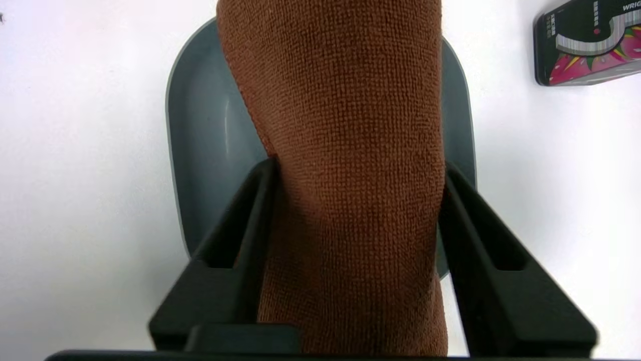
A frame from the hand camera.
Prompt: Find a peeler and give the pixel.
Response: I can't find the peeler in this picture.

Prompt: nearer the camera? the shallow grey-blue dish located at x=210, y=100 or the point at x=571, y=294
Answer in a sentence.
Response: The shallow grey-blue dish located at x=210, y=100 is closest.

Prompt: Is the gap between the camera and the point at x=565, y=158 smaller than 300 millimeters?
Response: yep

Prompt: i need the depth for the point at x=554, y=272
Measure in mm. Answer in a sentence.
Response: That's 210 millimeters.

